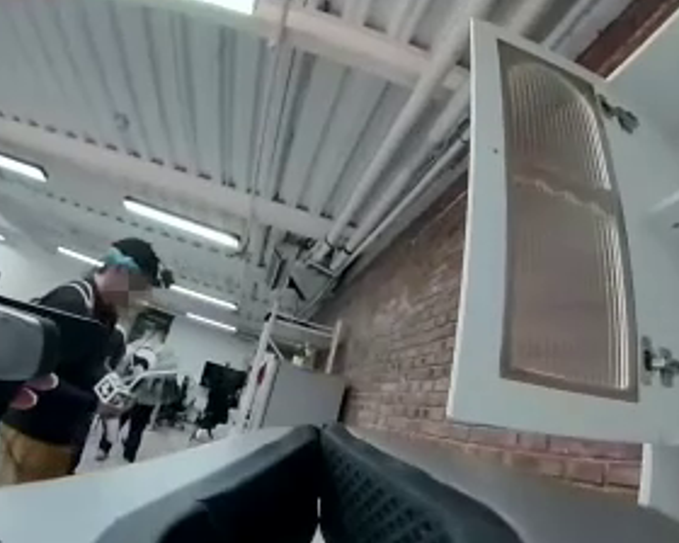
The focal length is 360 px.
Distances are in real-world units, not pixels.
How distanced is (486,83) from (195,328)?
4872 millimetres

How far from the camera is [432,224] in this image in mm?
2405

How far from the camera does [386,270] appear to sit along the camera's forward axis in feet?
10.210

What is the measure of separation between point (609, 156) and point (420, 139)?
1.703 metres

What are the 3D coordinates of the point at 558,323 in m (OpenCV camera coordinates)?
(0.249, 0.063, 0.387)

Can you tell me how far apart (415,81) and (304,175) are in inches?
66.00

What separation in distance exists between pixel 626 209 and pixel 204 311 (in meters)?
4.857

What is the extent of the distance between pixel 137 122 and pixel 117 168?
2.665 feet

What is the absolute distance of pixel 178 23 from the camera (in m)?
1.887

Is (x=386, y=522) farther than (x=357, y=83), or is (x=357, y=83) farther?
(x=357, y=83)

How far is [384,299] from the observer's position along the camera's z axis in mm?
2923

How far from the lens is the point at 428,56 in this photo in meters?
1.762

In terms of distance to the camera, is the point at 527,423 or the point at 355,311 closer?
the point at 527,423

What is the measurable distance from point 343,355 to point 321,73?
101.35 inches

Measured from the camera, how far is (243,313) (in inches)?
189.62

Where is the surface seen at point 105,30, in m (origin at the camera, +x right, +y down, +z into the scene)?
(-1.673, -1.702, 1.986)

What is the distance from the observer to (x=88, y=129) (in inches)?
126.96

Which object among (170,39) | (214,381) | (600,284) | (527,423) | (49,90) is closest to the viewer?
(527,423)

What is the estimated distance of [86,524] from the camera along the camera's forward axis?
56 mm

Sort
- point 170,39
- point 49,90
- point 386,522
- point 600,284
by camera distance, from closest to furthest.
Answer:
point 386,522 → point 600,284 → point 170,39 → point 49,90

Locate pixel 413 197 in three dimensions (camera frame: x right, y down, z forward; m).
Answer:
(0.498, -0.489, 2.389)

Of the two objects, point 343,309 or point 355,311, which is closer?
point 355,311

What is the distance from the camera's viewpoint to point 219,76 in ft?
7.515
